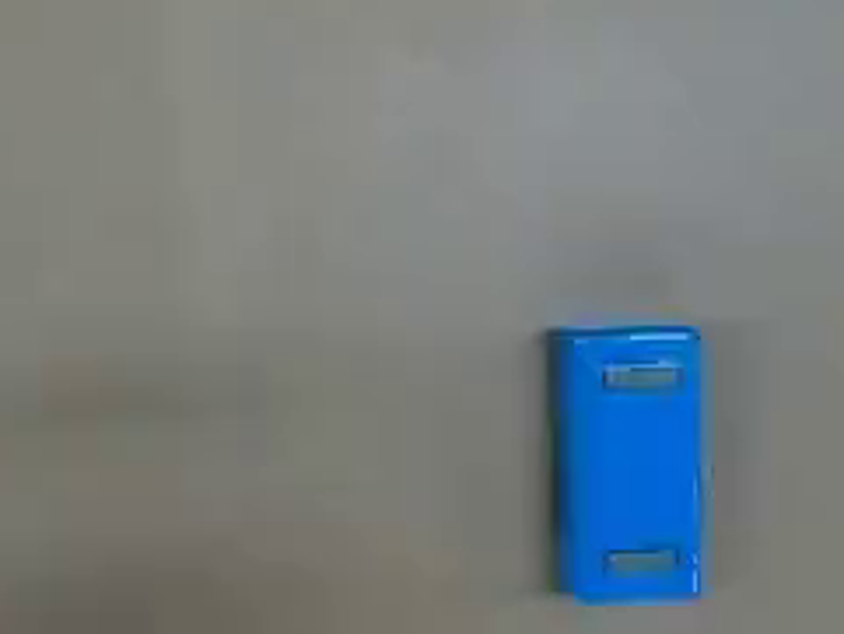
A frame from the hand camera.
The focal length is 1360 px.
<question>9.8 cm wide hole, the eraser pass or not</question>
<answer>yes</answer>
